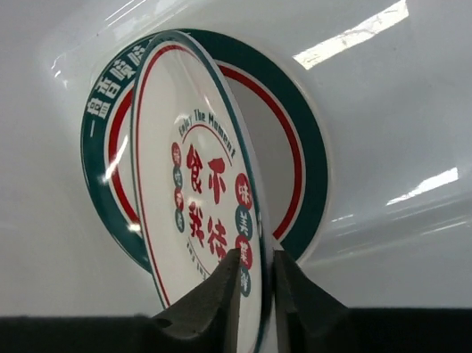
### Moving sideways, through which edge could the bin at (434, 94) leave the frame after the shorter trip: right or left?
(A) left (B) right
B

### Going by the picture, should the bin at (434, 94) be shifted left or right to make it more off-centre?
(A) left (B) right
B

